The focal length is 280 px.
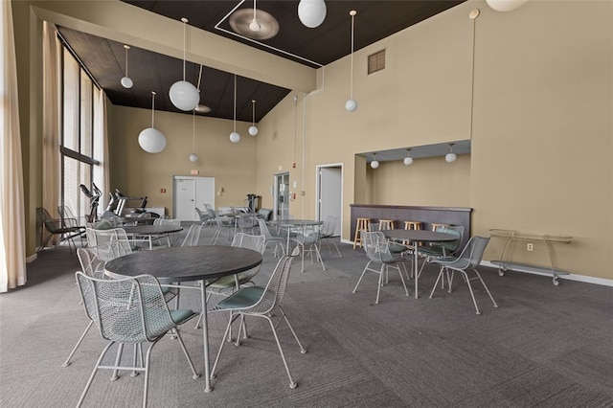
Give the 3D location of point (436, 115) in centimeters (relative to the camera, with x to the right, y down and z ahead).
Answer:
(263, -180, 573)

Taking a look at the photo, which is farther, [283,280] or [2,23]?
[2,23]

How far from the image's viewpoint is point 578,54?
13.7ft

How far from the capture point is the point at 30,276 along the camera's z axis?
4070 millimetres

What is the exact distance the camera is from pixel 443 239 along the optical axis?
11.1 feet

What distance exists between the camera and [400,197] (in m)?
8.25

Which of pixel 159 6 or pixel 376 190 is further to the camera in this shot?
pixel 376 190

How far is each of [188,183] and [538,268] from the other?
11.4 metres

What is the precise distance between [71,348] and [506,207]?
6.07 metres

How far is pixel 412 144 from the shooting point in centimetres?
613

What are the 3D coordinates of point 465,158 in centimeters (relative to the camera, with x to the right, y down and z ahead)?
(388, -111, 693)

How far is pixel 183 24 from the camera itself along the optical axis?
5629 mm

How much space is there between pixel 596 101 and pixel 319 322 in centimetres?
498

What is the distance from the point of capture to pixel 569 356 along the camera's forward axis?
220 centimetres

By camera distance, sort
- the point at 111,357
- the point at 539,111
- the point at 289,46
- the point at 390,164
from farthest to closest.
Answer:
1. the point at 390,164
2. the point at 289,46
3. the point at 539,111
4. the point at 111,357

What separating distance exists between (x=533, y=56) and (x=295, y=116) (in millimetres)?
6413

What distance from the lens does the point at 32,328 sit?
255 cm

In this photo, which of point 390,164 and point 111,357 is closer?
point 111,357

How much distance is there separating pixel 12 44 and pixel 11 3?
3.16 ft

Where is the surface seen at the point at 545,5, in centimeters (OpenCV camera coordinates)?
(374, -311, 443)

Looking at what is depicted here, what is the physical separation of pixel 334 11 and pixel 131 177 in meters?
9.44

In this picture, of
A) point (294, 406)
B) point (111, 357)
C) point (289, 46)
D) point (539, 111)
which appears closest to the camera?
point (294, 406)

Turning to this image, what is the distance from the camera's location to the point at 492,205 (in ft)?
16.6
